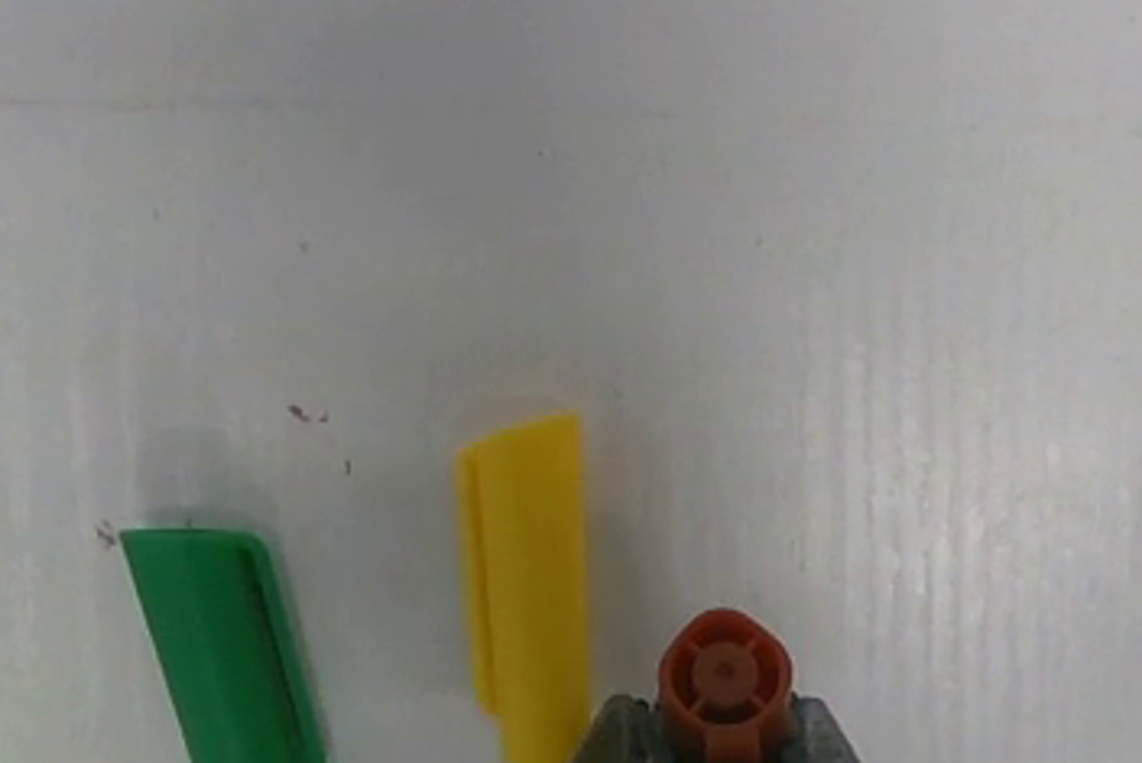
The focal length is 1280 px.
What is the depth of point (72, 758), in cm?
15.2
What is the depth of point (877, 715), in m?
0.158
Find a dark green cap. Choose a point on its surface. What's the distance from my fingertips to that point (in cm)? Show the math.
Where the fingertips would meet: at (735, 725), depth ≈ 14.9 cm
Dark green cap: at (209, 592), depth ≈ 14.1 cm
Forward = object depth − fingertip depth = 14.1 − 14.9 = -0.8 cm
Right of the fingertips ≈ -5.9 cm
Down from the fingertips ≈ -1.6 cm
Straight-line distance = √(forward² + right² + down²) = √((-0.8)² + (-5.9)² + (-1.6)²) = 6.2 cm
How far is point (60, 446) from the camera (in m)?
0.146
